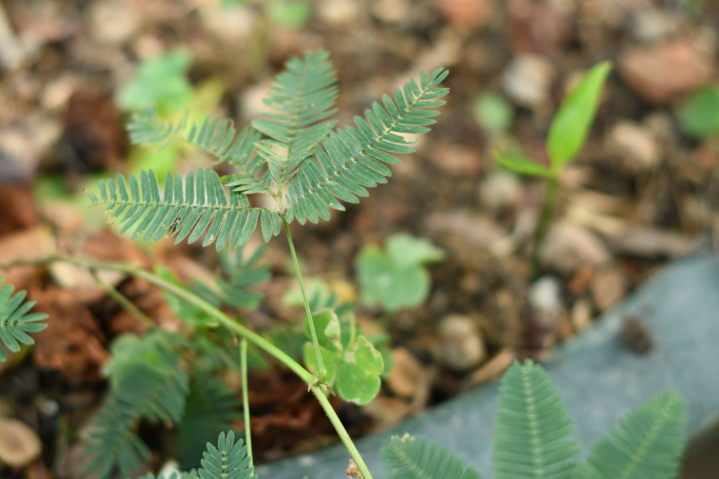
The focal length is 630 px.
Of the green leaflet @ 179,208 and pixel 289,388, the lower depth value goes to the green leaflet @ 179,208.
The depth of pixel 124,240 exceeds that of pixel 168,209 by 8.5 centimeters.
Between pixel 155,226 and the small green sprout @ 561,144, the one more in the foreground is pixel 155,226.
Along the camera's viewing axis, the green vine stem @ 308,311 is 12.9 centimeters out.
From the small green sprout @ 561,144 to the green leaflet @ 179,208 it is 11.9 centimeters.
